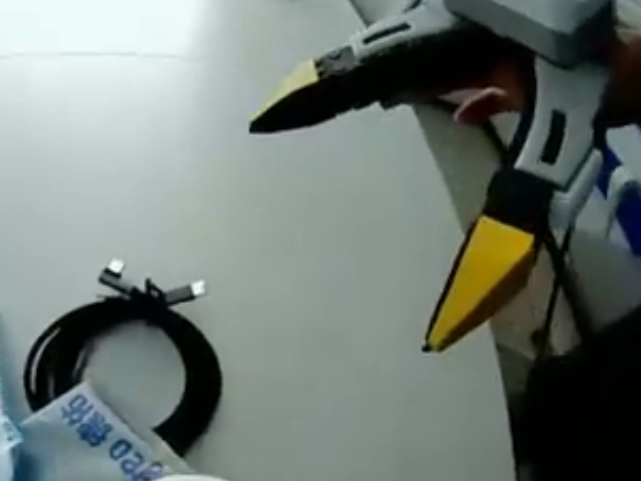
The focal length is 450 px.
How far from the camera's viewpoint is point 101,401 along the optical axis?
207 mm

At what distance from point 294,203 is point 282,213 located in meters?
0.018

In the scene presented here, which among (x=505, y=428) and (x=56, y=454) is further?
(x=505, y=428)

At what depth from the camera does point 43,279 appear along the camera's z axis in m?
0.276

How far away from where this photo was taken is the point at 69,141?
374 mm

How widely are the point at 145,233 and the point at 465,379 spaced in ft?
0.852

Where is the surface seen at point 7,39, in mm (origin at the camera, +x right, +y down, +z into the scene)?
(-437, -322, 507)

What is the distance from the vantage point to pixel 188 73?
1.602ft

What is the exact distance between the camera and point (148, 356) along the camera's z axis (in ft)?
0.851

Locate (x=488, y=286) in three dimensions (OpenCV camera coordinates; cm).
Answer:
(5.6, 1.3, 14.1)

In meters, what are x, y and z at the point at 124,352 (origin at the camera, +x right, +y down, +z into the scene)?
(-0.122, 0.070, 0.258)

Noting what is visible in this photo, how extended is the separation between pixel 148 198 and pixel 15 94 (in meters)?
0.255

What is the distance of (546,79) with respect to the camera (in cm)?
16.1

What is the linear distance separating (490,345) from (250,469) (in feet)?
0.669

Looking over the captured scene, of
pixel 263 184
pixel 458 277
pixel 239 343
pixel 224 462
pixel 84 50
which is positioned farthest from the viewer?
pixel 84 50

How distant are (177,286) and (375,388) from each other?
15.1 cm

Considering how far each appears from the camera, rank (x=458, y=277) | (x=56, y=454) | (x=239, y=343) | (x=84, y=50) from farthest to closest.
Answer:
1. (x=84, y=50)
2. (x=239, y=343)
3. (x=56, y=454)
4. (x=458, y=277)

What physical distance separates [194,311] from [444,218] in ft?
0.794

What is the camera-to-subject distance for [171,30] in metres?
0.565

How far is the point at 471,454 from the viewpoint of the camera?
10.53 inches

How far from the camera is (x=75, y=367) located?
237 mm

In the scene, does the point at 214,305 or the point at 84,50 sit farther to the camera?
the point at 84,50
